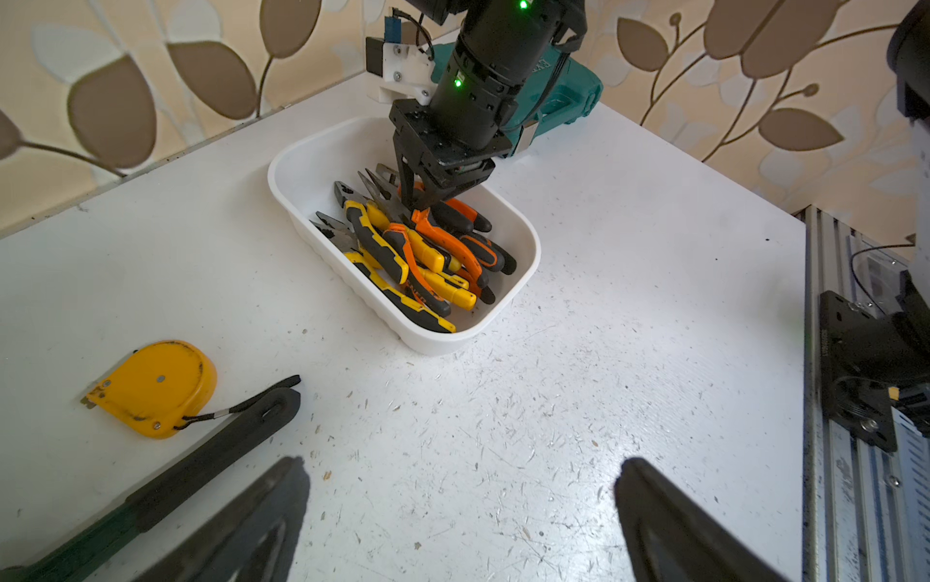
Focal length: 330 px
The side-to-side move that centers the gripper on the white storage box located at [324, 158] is 15.0 cm to the left.
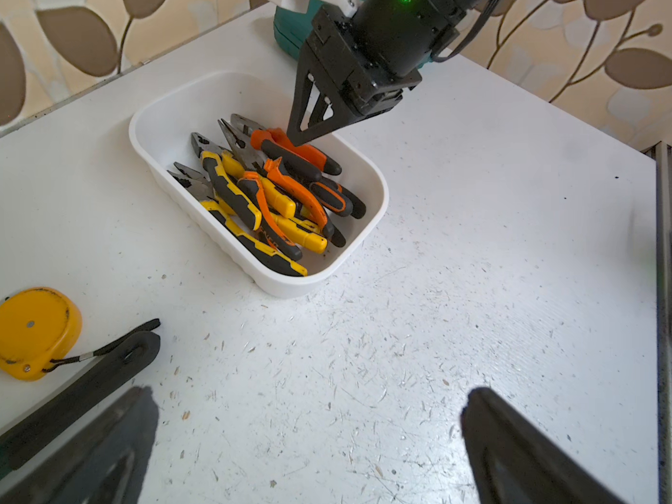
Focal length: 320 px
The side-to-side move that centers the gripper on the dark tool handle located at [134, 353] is 14.2 cm to the left.
